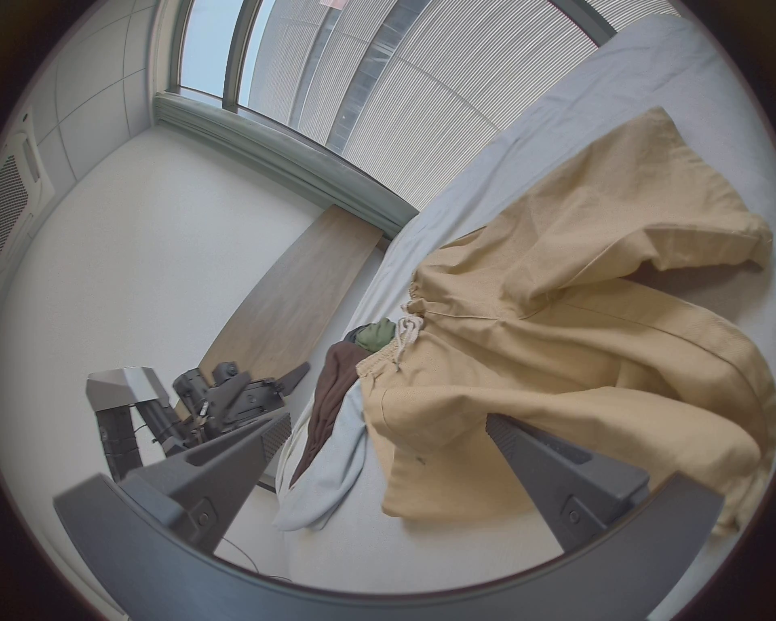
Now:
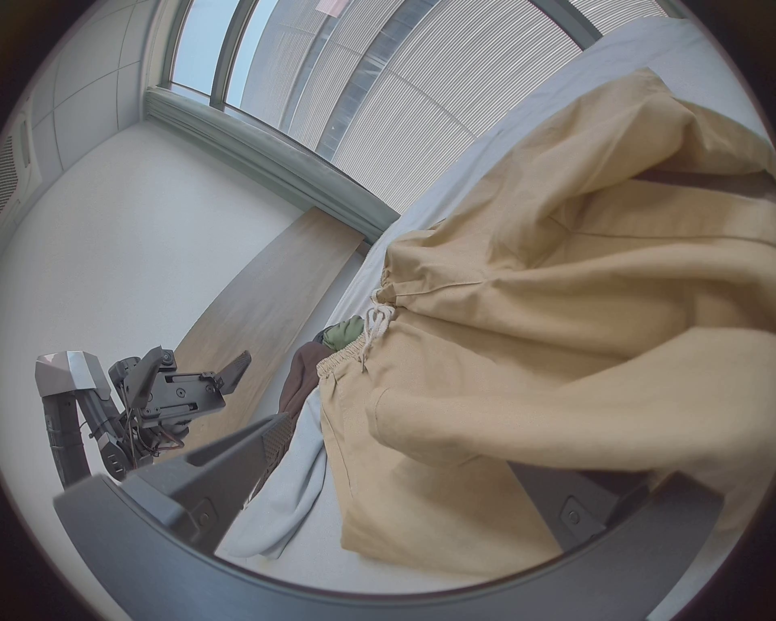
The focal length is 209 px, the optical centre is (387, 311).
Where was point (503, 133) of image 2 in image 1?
[520, 141]
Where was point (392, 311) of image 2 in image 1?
[421, 321]
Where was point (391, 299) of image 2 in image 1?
[419, 311]
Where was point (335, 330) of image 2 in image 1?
[367, 332]
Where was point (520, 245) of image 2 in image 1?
[521, 303]
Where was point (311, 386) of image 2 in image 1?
[350, 382]
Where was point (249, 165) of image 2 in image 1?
[267, 166]
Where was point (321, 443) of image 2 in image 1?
[363, 429]
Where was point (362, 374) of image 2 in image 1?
[397, 373]
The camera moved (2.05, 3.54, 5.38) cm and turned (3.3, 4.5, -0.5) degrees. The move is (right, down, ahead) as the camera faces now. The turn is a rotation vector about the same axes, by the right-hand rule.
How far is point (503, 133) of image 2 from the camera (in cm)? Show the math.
Match in image 1: (520, 141)
Lens distortion: too large to triangulate
Depth by eye ≈ 37.6 cm
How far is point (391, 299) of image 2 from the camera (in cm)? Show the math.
Match in image 1: (419, 311)
Lens distortion: small
Corrected for the turn = (419, 311) rotated by (-3.3, -4.5, 0.5) degrees = (402, 323)
Disparity in y = 323 - 299 = 24 px
Pixels from centre = 323 - 311 = 12 px
Depth = (focal length × move down - pixels from centre × move ahead) / disparity = (209 × 3.54 - 12 × 5.38) / 24 = (739.86 - 64.56) / 24 = 675.3 / 24 = 28.1 cm
